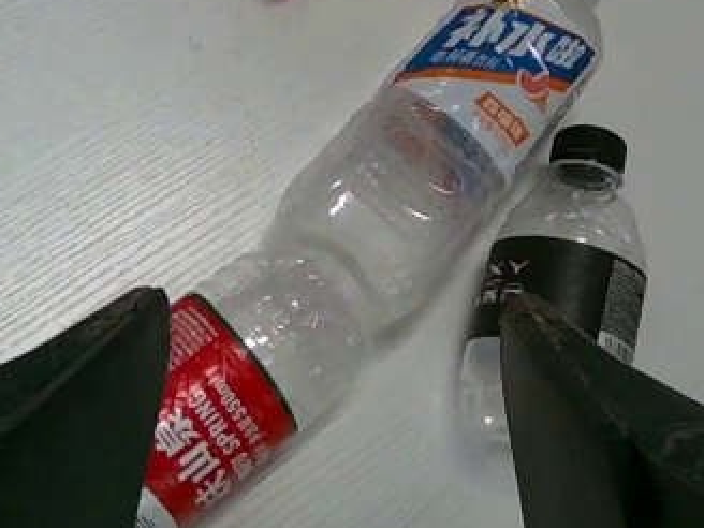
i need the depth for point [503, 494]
35.0 centimetres

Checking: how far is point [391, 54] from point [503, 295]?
12.7 centimetres

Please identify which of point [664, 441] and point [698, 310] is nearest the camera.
point [664, 441]

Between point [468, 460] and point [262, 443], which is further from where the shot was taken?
point [468, 460]

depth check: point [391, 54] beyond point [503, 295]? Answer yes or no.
yes

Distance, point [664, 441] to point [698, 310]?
34.1 centimetres

